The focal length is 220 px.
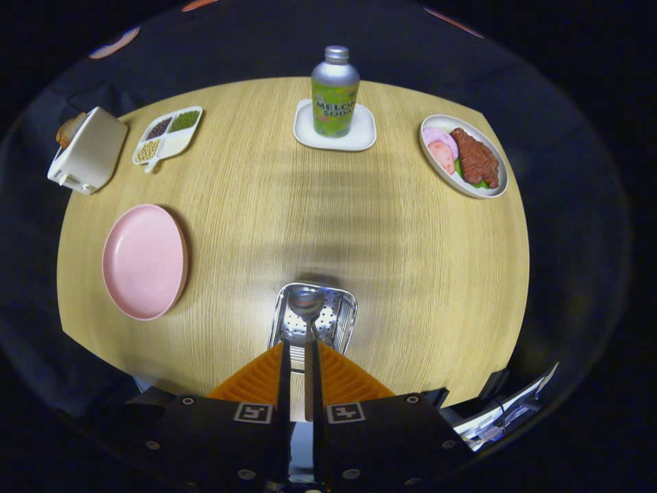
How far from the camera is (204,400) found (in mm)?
56

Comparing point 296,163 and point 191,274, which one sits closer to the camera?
point 191,274

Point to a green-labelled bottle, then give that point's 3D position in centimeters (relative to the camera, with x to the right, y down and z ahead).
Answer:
(335, 92), at (1.6, -21.8, 21.4)

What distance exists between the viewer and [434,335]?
28.6 cm

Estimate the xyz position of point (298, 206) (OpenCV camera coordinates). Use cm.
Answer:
(-4.2, -6.5, 31.0)

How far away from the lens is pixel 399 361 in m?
0.278

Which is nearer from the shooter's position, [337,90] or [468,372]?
[337,90]

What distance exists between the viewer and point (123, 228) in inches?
10.73

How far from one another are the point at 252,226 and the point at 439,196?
0.293 m

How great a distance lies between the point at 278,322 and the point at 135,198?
377 mm

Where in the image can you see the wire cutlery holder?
(337, 318)

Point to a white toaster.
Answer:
[91, 150]

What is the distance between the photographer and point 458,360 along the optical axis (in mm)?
279

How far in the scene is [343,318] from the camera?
0.927ft

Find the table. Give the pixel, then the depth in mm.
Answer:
[379, 226], 310 mm

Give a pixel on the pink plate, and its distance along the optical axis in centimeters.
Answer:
(144,261), 27.9 centimeters

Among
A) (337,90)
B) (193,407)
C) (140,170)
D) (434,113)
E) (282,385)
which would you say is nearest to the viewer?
(193,407)

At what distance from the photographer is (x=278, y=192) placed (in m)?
0.313

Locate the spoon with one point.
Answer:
(306, 305)

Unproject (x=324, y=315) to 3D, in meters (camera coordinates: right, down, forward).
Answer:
(-0.004, 0.103, 0.281)

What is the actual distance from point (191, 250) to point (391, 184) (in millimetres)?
324

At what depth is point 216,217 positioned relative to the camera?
11.97 inches

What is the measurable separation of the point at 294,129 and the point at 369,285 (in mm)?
303
